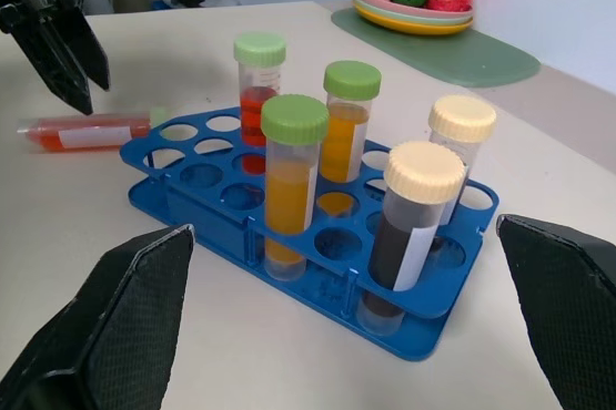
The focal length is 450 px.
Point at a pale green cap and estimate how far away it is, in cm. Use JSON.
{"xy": [258, 49], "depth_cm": 28.5}
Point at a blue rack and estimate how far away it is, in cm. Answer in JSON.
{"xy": [205, 191], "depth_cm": 28.1}
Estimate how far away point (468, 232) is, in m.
0.27
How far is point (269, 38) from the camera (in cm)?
29.9
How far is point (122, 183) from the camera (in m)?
0.35
